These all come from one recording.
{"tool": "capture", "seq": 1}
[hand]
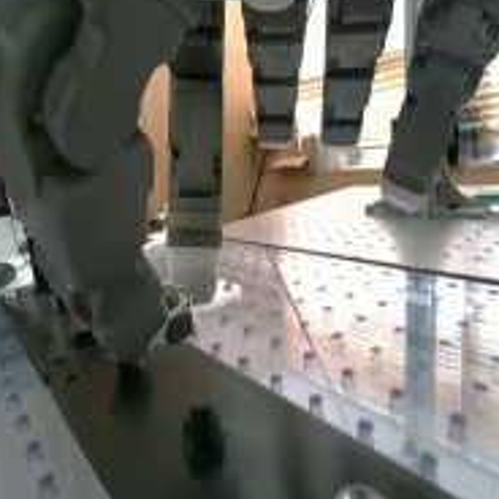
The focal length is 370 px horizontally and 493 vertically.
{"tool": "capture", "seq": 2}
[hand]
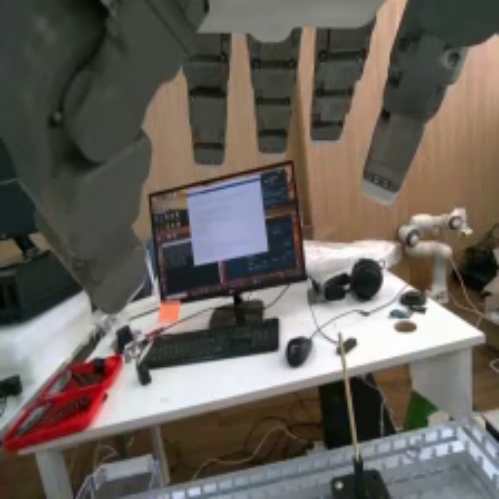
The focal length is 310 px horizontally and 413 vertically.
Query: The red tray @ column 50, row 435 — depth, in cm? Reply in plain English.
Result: Looks like 73.3 cm.
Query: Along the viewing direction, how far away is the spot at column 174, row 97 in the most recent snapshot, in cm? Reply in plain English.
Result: About 250.9 cm from the camera.
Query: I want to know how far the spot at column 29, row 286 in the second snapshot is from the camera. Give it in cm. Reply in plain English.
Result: Around 105.5 cm.
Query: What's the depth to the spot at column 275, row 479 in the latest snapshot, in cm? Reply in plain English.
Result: It's roughly 44.7 cm from the lens.
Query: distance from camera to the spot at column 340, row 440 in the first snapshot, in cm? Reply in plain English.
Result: Maybe 12.6 cm.
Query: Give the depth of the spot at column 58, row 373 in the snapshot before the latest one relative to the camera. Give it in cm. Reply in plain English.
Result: The depth is 19.4 cm.
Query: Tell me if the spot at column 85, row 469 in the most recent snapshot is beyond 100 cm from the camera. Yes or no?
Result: Yes
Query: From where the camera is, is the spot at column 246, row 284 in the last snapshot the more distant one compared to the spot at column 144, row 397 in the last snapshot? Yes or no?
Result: Yes
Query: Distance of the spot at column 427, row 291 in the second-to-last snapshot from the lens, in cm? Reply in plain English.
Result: 24.7 cm, roughly.
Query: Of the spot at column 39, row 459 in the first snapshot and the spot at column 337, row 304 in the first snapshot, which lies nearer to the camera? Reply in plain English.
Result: The spot at column 39, row 459 in the first snapshot, it seems.
